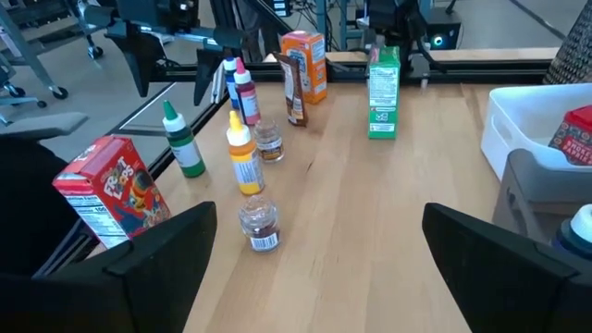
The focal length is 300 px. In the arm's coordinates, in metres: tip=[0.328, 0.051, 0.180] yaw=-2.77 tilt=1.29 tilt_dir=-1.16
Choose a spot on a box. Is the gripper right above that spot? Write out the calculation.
Box: at (105, 185)
Where the gripper would land: below the picture
Error right in the picture: about -0.207 m
Error up in the picture: about 0.144 m
Picture right, in the arm's axes = (cos(yaw), sin(yaw)) = (cos(-2.77), sin(-2.77)) = (-0.932, -0.363)
Picture up, in the arm's axes = (-sin(yaw), cos(yaw)) = (0.363, -0.932)
Move = error right * picture right + error up * picture up = -0.207 * (-0.932, -0.363) + 0.144 * (0.363, -0.932) = (0.245, -0.059) m
Goal = tip + move = (0.328, 0.051) + (0.245, -0.059) = (0.573, -0.008) m
Distance to move = sqrt(0.245^2 + (-0.059)^2) = 0.252 m
Lined up (within 0.02 m)? 0.252 >= 0.02, so no
